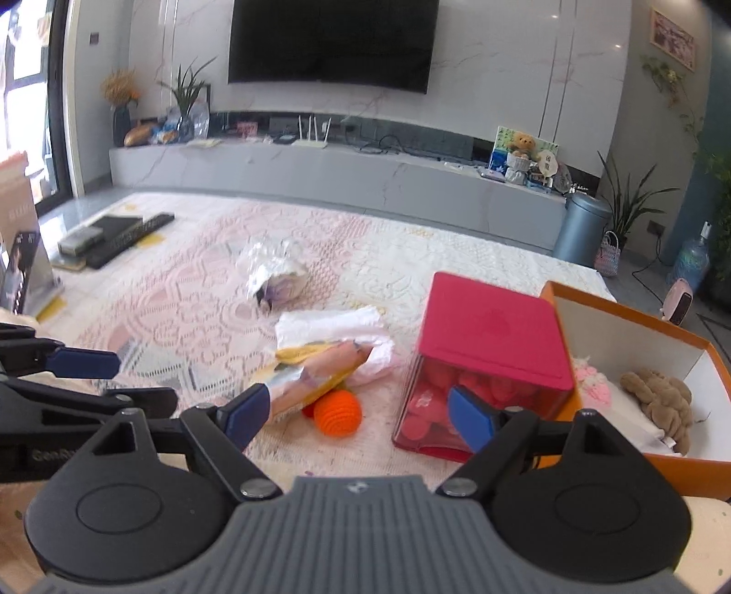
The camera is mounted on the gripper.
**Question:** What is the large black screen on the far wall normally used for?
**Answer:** It is normally used for watching shows and films.

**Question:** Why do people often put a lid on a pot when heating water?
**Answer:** A lid keeps the heat in, so the water boils faster.

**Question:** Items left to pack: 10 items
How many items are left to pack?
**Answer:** 10 items

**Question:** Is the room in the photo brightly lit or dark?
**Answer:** The room is brightly lit.

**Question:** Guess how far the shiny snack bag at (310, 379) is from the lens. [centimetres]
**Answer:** 25.9

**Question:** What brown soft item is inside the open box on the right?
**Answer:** A brown plush toy

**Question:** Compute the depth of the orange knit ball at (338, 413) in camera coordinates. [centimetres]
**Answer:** 26.9

